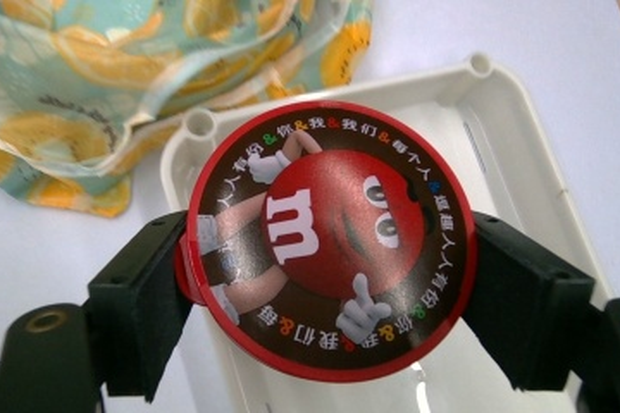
* **object width the round red candy tin seen at (329, 236):** 6.5 cm
